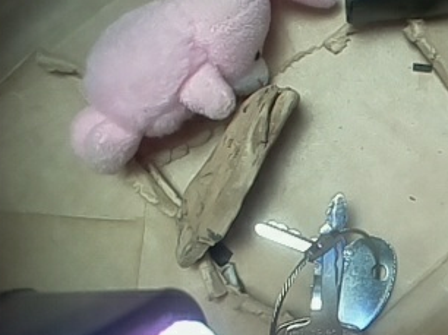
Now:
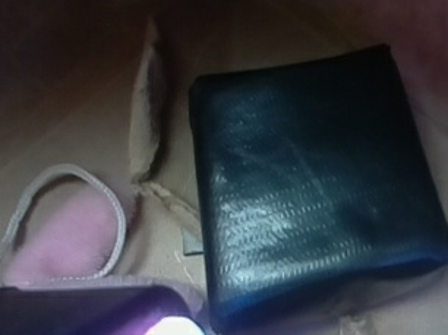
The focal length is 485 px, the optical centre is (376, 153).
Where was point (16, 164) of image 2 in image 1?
out of view
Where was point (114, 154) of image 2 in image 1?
out of view
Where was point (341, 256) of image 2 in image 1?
out of view
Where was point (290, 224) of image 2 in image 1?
out of view
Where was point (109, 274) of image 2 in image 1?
out of view
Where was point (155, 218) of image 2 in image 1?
out of view
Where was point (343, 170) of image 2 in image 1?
out of view
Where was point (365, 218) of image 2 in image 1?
out of view
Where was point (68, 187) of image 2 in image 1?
out of view
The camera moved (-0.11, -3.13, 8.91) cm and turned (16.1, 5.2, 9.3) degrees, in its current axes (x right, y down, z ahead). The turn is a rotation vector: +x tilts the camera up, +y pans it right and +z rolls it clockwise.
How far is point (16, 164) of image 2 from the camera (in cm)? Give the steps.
In image 1: out of view, so can't triangulate
Depth by eye ~ 10.3 cm
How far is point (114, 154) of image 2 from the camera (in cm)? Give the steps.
In image 1: out of view, so can't triangulate
Depth by eye ~ 10.5 cm
